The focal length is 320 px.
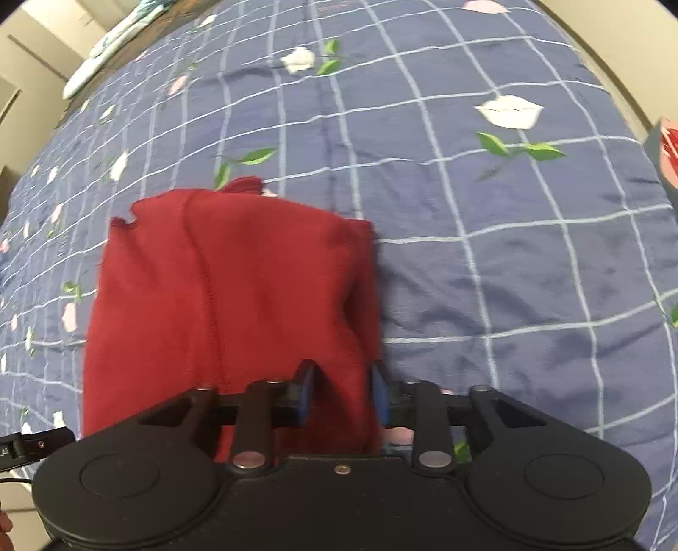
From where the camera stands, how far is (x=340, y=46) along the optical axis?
266 mm

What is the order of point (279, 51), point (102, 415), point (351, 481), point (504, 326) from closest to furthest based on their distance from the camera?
point (351, 481)
point (504, 326)
point (102, 415)
point (279, 51)

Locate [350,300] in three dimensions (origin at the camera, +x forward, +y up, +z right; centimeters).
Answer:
(17.5, -0.5, 0.4)

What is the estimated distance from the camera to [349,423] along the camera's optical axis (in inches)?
5.42

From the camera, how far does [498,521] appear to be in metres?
0.037

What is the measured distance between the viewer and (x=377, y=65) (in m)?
0.246

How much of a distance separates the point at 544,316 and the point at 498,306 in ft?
0.099

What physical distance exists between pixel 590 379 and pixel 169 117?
1.696 feet

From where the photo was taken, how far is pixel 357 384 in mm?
140

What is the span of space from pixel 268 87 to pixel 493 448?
0.361 metres

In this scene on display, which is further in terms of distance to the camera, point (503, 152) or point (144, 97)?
point (144, 97)

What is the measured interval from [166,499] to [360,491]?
3.5 centimetres

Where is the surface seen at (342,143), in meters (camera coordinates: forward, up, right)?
(0.238, 0.121, -0.001)

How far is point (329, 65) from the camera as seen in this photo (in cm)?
26.5

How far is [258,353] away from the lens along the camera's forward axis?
0.171m

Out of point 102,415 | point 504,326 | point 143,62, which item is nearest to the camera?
point 504,326

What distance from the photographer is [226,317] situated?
0.181 meters

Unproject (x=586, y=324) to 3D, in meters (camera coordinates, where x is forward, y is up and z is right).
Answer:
(0.151, -0.020, 0.148)

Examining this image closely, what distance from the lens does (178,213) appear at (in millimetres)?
187

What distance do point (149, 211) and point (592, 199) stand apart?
0.336 meters

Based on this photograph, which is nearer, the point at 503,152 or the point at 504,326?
the point at 504,326

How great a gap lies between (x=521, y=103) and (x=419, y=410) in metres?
0.254
